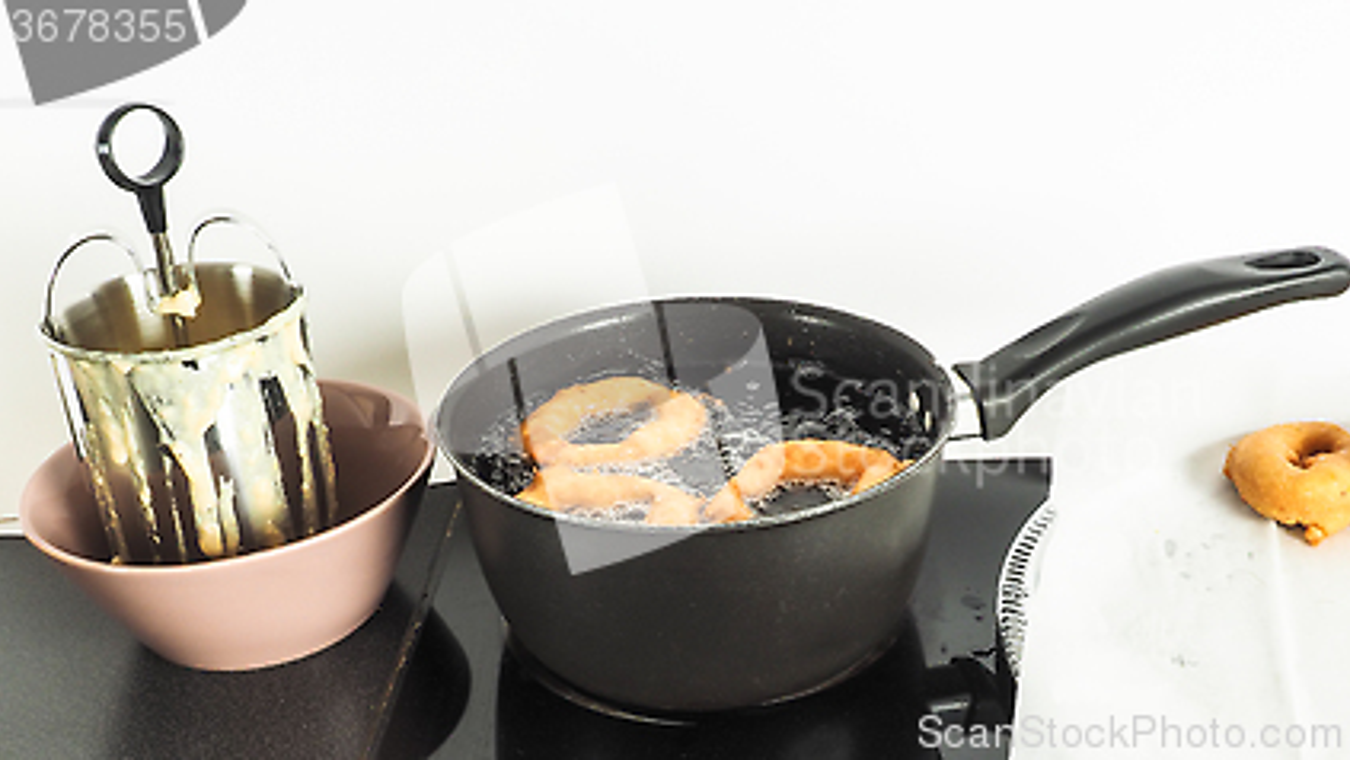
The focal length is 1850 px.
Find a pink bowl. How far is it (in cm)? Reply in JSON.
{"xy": [266, 579], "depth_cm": 73.1}
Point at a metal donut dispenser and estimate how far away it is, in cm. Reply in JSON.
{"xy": [189, 391], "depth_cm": 70.5}
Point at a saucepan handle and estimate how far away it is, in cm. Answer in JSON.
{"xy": [1144, 320], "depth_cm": 74.3}
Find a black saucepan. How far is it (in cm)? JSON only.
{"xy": [793, 557], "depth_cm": 67.0}
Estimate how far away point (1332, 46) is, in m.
0.809
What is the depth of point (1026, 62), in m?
0.816
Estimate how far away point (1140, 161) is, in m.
0.835
